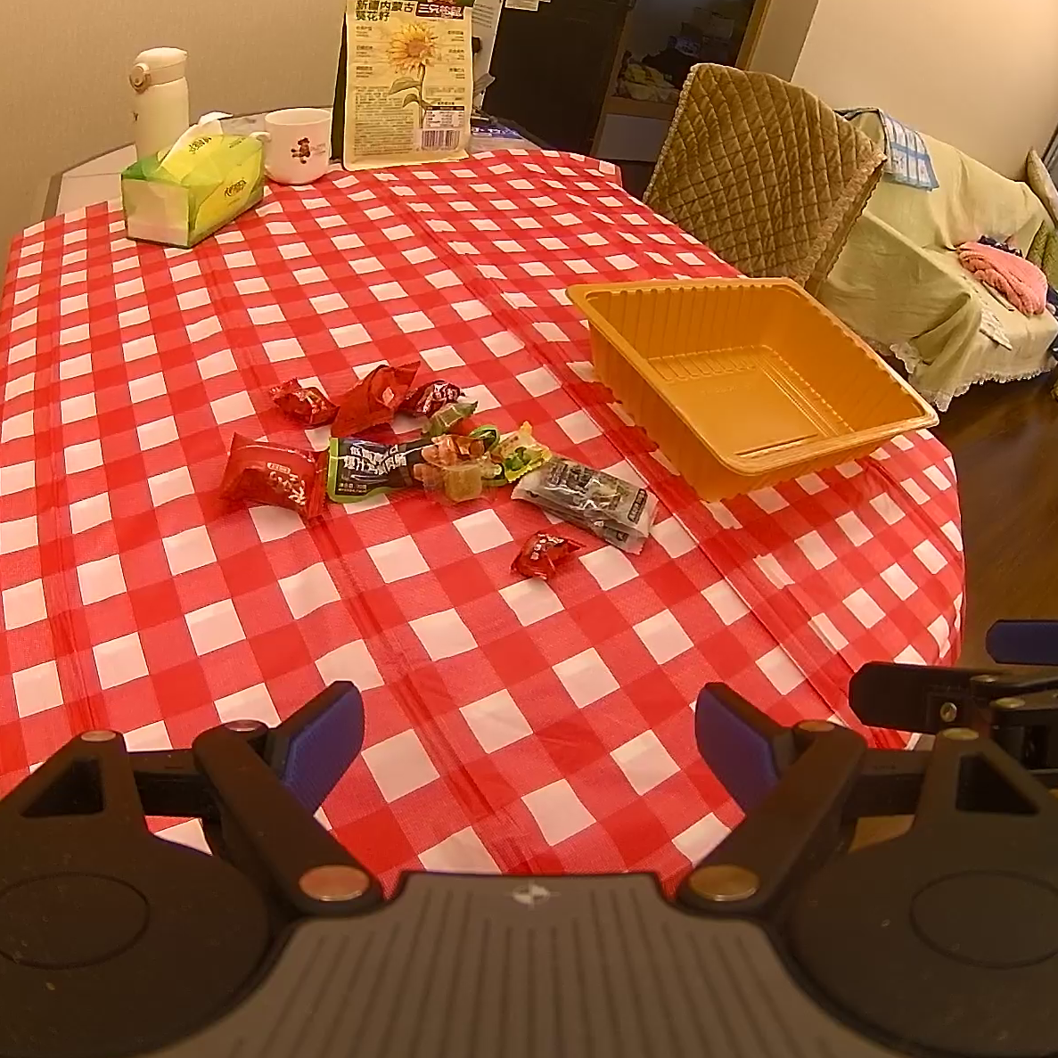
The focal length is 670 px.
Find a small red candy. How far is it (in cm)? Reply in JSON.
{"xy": [539, 556], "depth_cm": 37.7}
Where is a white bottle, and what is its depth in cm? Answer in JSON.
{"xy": [158, 73], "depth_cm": 52.3}
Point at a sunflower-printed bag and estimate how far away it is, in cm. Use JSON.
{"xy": [405, 69], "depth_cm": 71.7}
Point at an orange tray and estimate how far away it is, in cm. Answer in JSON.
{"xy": [752, 387], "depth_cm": 57.3}
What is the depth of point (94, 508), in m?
0.352
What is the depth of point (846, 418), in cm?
56.8
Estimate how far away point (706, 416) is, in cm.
52.5
